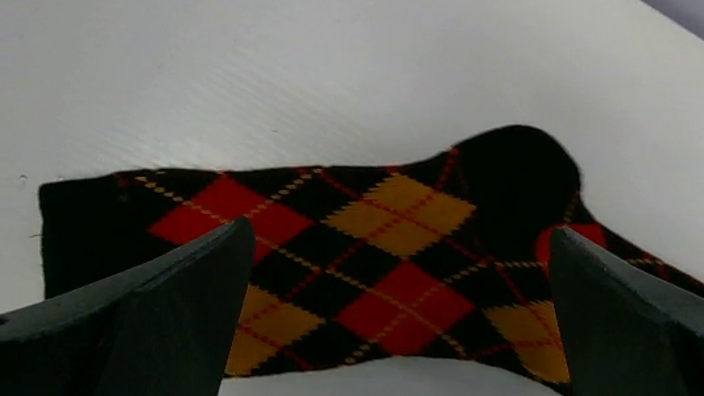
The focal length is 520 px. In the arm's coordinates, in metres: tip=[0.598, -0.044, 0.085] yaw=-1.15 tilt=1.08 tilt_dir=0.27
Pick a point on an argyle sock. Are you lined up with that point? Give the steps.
Argyle sock: at (417, 258)
Where the gripper would land if lowered vertically: (367, 243)
Error right in the image ≈ 0.020 m
Error up in the image ≈ -0.005 m
Image right, in the arm's axes = (cos(yaw), sin(yaw)) = (cos(-1.15), sin(-1.15)) = (0.408, -0.913)
Image up, in the arm's axes = (-sin(yaw), cos(yaw)) = (0.913, 0.408)
Move = error right × image right + error up × image up = 0.020 × (0.408, -0.913) + (-0.005) × (0.913, 0.408) = (0.004, -0.020) m
Goal = tip + move = (0.598, -0.044) + (0.004, -0.020) = (0.602, -0.064) m
Distance to move = √(0.004² + (-0.020)²) = 0.02040 m
Lined up (within 0.02 m)? 0.02040 ≥ 0.02, so no
